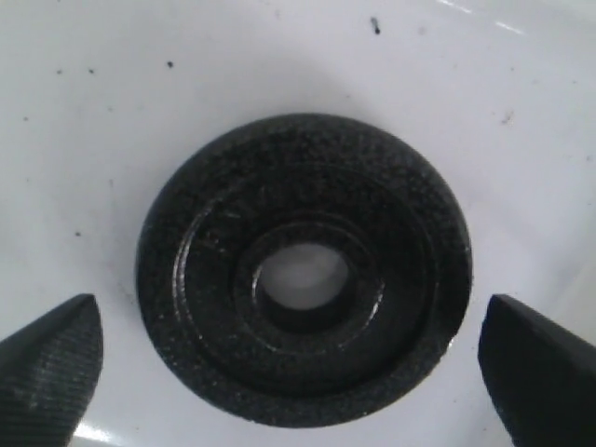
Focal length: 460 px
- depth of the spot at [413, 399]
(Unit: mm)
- ~152 millimeters
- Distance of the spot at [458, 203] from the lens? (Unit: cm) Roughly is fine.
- ~13 centimeters
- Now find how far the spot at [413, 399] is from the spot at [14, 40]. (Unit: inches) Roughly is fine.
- ~6 inches
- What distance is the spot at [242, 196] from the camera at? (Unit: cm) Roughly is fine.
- ~12 centimeters
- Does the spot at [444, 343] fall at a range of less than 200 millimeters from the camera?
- Yes
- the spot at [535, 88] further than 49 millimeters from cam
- Yes
